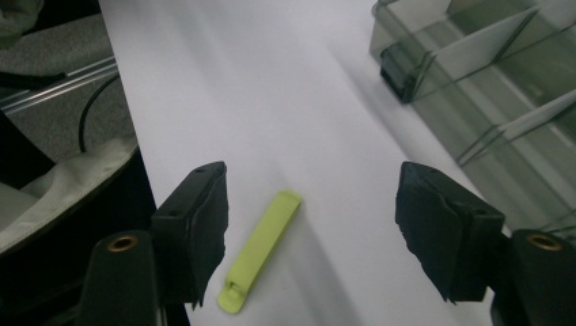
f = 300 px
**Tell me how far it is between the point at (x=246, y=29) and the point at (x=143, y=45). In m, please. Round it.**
0.08 meters

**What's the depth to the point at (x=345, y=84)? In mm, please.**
193 millimeters

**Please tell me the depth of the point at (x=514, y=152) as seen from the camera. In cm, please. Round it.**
12 centimeters

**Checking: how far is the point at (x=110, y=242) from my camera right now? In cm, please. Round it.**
7 centimeters

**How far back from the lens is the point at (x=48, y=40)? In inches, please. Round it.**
47 inches

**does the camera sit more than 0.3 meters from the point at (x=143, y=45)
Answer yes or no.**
No

